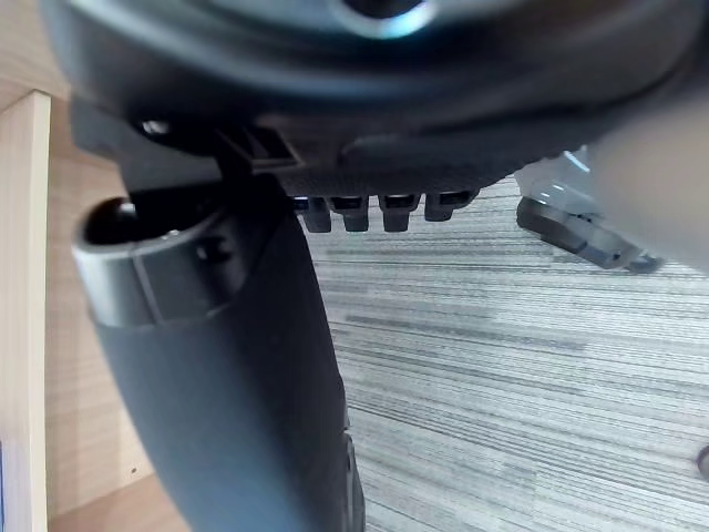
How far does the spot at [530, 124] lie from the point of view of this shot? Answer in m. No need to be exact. 0.05m
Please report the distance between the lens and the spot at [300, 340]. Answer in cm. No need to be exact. 6cm
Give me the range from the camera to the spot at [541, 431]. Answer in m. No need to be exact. 0.56m
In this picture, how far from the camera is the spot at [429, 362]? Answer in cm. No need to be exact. 65cm
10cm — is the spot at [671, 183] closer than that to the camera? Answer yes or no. yes
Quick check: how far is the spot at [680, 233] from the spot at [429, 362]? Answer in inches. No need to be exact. 24in
